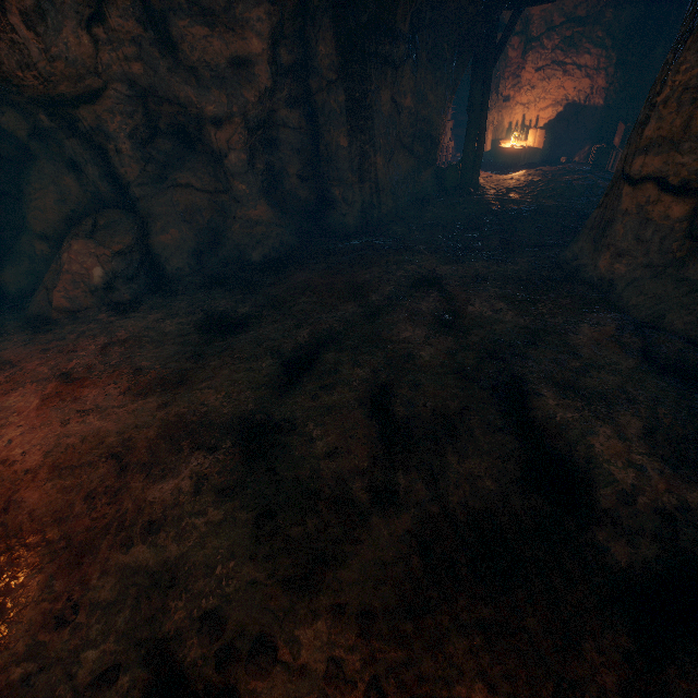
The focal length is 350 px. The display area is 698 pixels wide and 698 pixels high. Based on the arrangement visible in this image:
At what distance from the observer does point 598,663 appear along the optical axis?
88.5 inches

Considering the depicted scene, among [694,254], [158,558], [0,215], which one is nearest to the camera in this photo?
[158,558]

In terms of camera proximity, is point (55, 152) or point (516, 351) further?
point (55, 152)

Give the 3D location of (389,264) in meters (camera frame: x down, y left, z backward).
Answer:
(-1.65, -0.80, -6.81)

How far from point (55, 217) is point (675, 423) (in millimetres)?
10414

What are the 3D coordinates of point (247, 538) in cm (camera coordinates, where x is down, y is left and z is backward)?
(155, 83, -285)

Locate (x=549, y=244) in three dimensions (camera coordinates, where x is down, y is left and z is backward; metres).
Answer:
(-2.15, -4.14, -7.22)

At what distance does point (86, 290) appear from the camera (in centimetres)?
642

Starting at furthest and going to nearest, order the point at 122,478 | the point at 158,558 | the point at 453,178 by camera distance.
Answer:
the point at 453,178
the point at 122,478
the point at 158,558

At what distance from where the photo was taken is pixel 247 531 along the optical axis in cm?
288

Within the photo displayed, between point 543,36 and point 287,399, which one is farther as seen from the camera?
point 543,36

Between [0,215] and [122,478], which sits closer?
[122,478]

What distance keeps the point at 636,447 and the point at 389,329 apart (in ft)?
10.2

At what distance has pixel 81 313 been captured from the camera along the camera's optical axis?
6.46 metres

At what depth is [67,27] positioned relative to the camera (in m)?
4.99

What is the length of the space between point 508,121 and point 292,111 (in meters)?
10.2

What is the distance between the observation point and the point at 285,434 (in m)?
3.68

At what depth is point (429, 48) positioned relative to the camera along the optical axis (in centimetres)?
808

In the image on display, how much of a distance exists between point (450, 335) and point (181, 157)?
6.82 metres

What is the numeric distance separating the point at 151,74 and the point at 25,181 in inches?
138

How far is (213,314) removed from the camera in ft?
19.9

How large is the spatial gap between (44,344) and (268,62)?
21.4ft

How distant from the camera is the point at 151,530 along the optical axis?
305 cm
